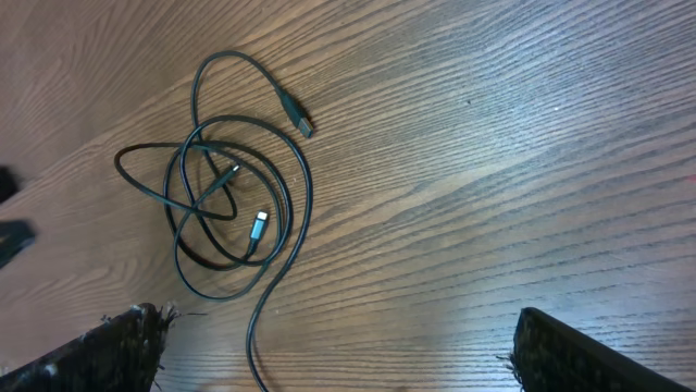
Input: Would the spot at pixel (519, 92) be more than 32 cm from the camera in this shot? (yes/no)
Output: no
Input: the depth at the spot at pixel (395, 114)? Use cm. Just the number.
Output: 25.3
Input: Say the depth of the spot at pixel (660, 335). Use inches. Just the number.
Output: 7.7
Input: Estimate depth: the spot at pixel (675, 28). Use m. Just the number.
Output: 0.178
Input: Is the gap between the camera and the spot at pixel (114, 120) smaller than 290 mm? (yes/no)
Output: no
